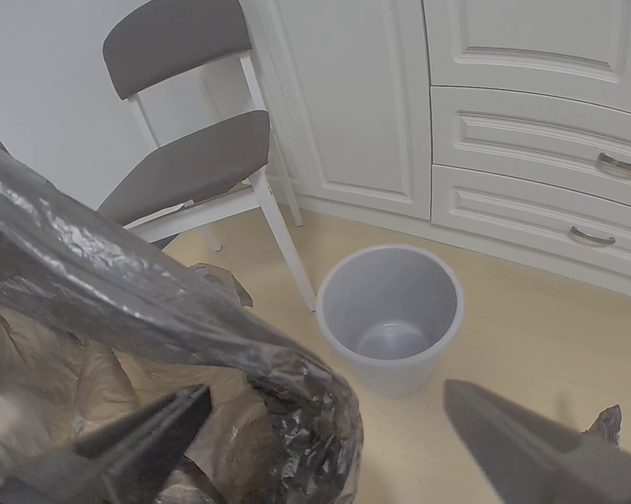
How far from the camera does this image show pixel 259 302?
0.786 metres

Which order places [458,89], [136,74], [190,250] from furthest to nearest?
[190,250] > [136,74] > [458,89]

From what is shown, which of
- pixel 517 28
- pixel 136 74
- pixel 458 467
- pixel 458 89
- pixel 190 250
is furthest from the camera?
pixel 190 250

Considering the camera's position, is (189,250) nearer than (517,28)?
No

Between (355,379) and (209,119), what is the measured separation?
0.986 meters

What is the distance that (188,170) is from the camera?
18.70 inches

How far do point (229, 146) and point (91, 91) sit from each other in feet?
2.517

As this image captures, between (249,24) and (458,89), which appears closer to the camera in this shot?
(458,89)

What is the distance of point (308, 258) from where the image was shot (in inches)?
33.70

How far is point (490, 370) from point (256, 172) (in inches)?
23.71

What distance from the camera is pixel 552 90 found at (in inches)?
13.12

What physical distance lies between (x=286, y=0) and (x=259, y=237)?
2.427ft

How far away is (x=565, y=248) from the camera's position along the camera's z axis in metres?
0.508

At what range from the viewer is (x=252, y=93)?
2.140 ft

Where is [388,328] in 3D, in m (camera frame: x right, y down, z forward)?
(0.170, 0.178, 0.611)

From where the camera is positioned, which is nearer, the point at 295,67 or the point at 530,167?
the point at 530,167

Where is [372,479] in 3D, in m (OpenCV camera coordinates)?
(0.103, 0.421, 0.412)

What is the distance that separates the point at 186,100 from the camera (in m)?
0.841

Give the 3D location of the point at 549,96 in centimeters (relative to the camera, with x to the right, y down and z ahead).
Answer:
(40.9, -27.2, 34.4)

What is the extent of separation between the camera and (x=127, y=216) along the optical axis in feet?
1.387

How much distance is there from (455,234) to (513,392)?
1.390 feet

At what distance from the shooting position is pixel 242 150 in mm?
476

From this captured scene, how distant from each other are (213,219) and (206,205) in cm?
3.3
